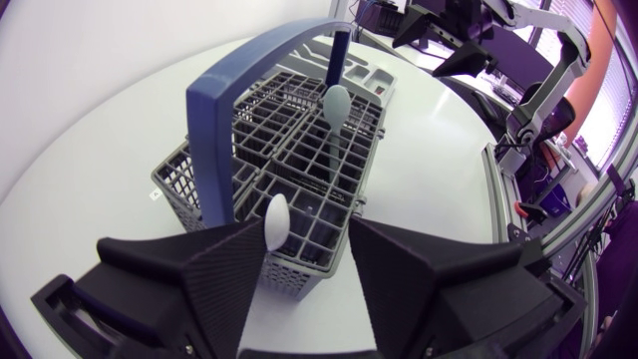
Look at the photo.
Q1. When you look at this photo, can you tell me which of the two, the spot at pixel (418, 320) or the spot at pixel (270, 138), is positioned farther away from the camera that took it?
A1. The spot at pixel (270, 138) is the more distant one.

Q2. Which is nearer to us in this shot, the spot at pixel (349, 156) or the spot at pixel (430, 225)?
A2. The spot at pixel (349, 156), it seems.

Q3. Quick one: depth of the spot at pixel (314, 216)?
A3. It's 142 mm away.

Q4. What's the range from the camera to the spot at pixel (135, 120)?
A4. Roughly 346 mm from the viewpoint.

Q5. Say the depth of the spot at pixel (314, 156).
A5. Its depth is about 182 mm.

